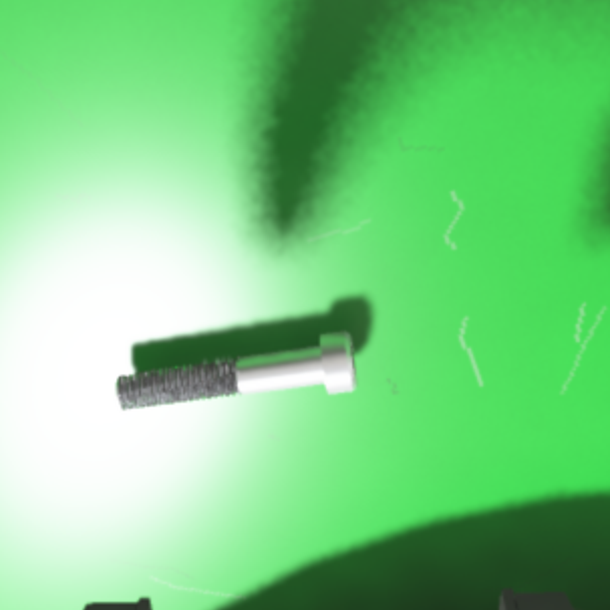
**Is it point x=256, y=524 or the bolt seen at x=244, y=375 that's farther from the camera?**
point x=256, y=524

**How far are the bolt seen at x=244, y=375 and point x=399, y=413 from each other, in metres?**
0.029m

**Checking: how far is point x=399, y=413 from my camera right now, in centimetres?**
14.2cm

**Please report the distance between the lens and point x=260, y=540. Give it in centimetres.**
15.8cm

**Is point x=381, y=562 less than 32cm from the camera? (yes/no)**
yes

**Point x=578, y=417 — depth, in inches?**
5.6in

